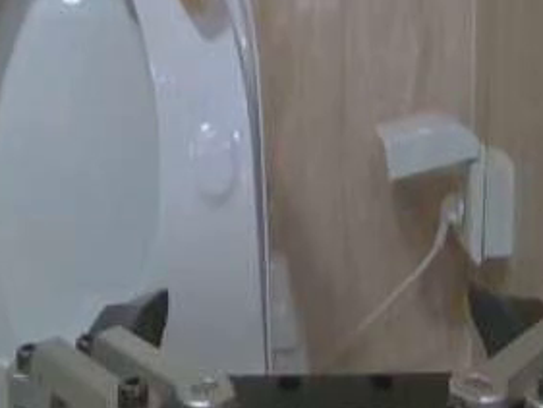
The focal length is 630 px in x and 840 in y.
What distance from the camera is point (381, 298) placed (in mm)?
919

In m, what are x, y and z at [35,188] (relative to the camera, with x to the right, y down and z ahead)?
(-0.224, -0.013, 0.602)

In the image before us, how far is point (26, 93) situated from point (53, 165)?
5.7 cm

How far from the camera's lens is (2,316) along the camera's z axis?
1.993 ft

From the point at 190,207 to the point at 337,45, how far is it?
0.41m

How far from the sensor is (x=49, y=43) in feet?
1.96

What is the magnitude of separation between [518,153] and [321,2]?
307 mm

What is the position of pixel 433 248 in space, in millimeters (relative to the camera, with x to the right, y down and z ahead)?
(213, 42, 821)

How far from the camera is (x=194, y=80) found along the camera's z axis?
0.54m

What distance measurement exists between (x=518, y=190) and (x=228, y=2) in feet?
1.33

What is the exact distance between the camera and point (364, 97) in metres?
0.88

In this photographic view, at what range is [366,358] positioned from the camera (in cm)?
92.5

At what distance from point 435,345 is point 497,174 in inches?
9.87

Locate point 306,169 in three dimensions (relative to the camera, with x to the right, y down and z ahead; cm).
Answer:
(5.0, -4.0, 89.5)

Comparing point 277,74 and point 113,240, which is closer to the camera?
point 113,240

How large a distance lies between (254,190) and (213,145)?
0.04 meters

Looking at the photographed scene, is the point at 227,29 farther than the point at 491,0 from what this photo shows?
No

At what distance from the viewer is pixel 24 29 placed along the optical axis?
0.59 metres

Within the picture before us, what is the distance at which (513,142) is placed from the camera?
29.27 inches

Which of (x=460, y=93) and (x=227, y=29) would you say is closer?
(x=227, y=29)

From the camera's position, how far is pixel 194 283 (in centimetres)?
53.1
